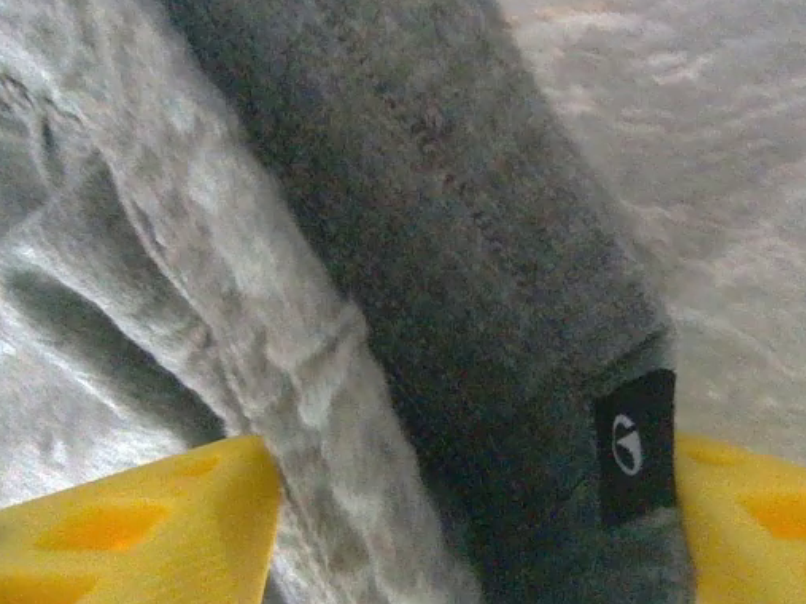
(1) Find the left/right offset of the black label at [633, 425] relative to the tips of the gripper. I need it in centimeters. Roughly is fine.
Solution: 3 cm right
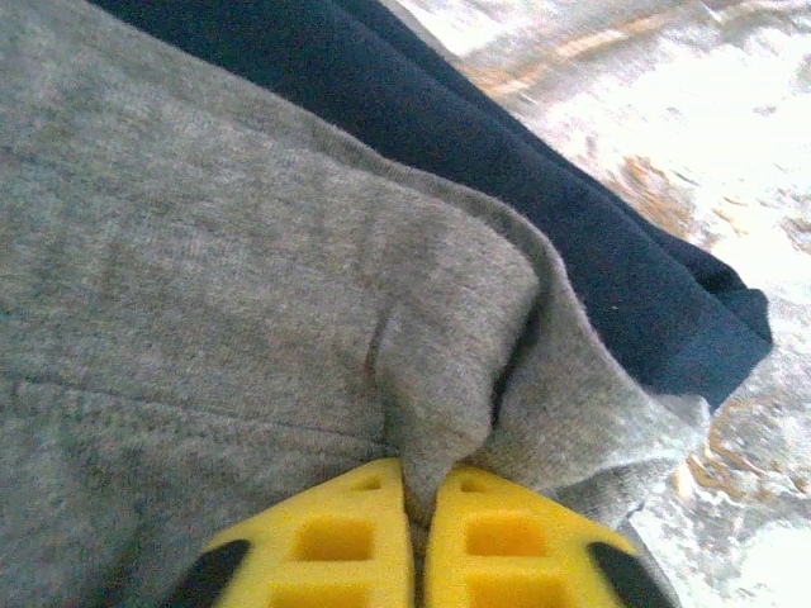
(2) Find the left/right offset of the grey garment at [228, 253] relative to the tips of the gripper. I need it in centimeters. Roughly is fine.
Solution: 4 cm left
